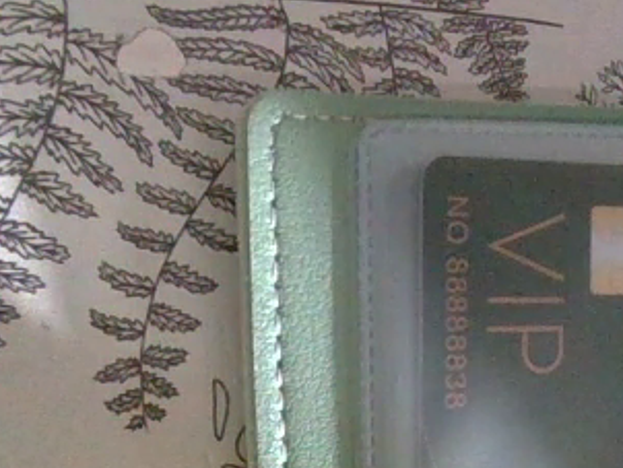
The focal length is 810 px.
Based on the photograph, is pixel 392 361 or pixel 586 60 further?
pixel 586 60

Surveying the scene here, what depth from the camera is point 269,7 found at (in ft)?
0.335

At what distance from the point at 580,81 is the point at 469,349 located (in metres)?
0.044

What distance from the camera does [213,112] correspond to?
98 millimetres

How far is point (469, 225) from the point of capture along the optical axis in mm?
99

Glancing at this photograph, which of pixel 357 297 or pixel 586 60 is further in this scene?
pixel 586 60

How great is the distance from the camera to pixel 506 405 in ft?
0.320

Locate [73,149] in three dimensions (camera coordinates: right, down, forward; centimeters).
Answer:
(-2.6, -0.9, 9.3)

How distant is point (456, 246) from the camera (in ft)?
0.321

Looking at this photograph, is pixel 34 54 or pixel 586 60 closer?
pixel 34 54

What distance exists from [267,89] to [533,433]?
5.4 cm

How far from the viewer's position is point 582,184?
0.343 feet

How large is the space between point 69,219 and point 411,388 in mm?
44

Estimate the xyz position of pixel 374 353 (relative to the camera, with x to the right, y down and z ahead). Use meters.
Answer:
(0.008, 0.014, 0.095)

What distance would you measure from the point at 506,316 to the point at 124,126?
0.051 metres

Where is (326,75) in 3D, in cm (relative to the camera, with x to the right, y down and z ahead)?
(0.2, -2.0, 10.3)

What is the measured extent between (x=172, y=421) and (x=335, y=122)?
0.131 ft

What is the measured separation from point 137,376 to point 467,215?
0.143ft

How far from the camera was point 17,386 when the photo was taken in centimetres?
8.8

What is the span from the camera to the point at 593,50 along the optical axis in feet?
0.381

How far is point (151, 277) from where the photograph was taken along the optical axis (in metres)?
0.093
